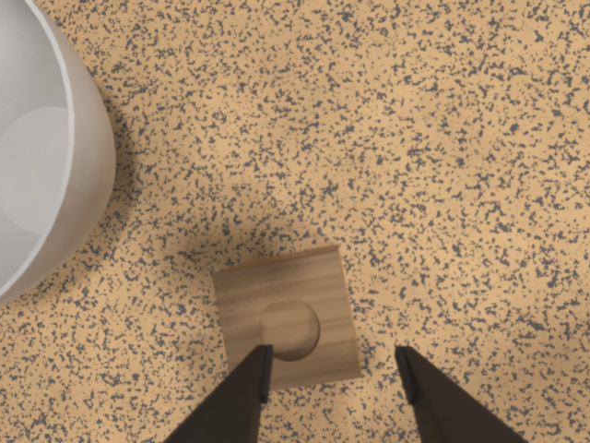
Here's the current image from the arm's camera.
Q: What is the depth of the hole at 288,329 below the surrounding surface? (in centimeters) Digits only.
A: 0.4
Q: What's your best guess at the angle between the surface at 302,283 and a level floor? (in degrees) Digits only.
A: 0
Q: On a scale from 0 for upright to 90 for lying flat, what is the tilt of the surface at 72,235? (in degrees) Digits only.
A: 16
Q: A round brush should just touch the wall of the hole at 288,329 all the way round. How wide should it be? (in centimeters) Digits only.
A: 3.0
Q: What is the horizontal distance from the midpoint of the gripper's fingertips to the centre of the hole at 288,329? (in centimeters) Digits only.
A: 2.2
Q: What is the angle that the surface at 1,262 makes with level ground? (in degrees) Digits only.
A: 57
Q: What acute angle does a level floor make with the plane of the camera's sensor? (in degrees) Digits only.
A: 8
